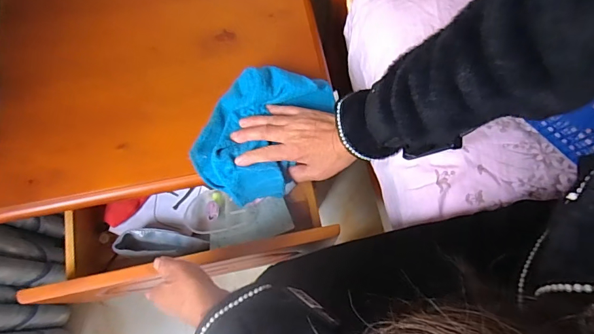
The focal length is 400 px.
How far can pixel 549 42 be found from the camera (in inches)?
9.61

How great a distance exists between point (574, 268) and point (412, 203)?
318 mm

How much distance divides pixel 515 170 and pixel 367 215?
1.753 feet

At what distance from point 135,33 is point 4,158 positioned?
251 mm

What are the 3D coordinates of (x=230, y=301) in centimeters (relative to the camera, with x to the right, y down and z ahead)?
(-5.6, 11.3, 33.1)

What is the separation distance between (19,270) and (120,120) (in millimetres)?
431

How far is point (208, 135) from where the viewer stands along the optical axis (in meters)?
0.517

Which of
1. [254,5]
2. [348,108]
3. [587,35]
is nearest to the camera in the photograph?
[587,35]

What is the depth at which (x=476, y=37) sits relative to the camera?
0.965ft

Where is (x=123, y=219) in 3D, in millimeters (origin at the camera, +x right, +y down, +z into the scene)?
(-298, 90, 679)

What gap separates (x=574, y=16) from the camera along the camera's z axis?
22.3 cm

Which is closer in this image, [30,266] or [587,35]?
[587,35]

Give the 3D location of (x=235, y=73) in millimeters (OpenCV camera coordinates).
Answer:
(-90, -137, 578)

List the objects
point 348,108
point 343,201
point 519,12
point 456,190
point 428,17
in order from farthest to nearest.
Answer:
point 343,201 > point 428,17 > point 456,190 > point 348,108 > point 519,12

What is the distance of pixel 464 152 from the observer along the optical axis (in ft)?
1.624

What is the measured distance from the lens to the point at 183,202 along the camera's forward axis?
2.286 feet

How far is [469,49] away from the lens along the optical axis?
298 mm

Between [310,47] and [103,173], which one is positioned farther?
[310,47]

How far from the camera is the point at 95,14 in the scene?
0.614 meters

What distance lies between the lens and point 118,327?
3.136 feet

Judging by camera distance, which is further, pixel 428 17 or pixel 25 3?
pixel 25 3

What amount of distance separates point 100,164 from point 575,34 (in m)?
0.522

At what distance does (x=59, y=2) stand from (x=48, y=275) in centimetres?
54.8
